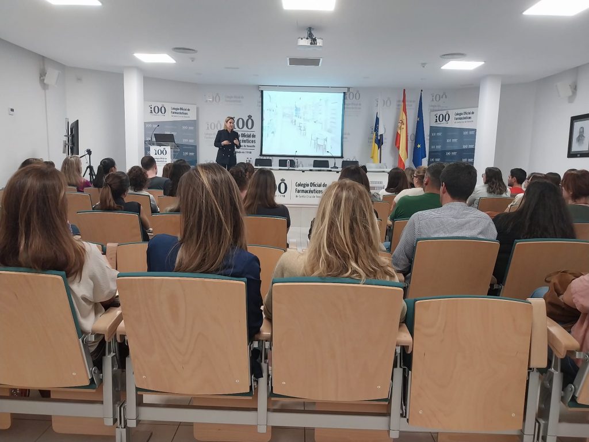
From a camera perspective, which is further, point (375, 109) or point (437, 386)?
point (375, 109)

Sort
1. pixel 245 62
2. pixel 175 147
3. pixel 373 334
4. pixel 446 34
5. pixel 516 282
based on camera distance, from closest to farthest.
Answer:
pixel 373 334
pixel 516 282
pixel 446 34
pixel 245 62
pixel 175 147

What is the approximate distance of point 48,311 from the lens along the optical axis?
149 cm

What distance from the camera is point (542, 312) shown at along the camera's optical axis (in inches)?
57.5

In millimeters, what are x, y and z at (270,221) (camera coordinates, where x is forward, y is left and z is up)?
(3029, 167, -6)

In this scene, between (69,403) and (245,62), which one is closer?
(69,403)

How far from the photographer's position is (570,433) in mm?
1590

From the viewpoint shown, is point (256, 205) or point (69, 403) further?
point (256, 205)

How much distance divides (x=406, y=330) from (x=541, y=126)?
1013cm

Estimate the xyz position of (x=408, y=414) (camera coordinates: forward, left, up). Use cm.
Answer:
(154, -41, -69)

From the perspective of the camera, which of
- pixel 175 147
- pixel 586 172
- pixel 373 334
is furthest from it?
pixel 175 147

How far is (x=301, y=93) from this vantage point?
10.8 meters

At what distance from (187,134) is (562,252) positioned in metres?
9.82

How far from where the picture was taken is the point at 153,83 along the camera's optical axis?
10297mm

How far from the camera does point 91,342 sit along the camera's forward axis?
164 centimetres

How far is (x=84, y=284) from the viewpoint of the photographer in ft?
5.45

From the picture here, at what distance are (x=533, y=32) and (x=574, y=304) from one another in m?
5.66

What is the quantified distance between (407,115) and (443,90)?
1088mm

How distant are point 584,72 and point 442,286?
7898mm

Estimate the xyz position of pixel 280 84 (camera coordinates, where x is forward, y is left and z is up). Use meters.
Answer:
(10.62, 0.35, 3.34)

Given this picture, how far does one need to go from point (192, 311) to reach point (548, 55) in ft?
26.1

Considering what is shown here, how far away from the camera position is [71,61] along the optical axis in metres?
8.61

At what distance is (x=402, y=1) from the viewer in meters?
4.84
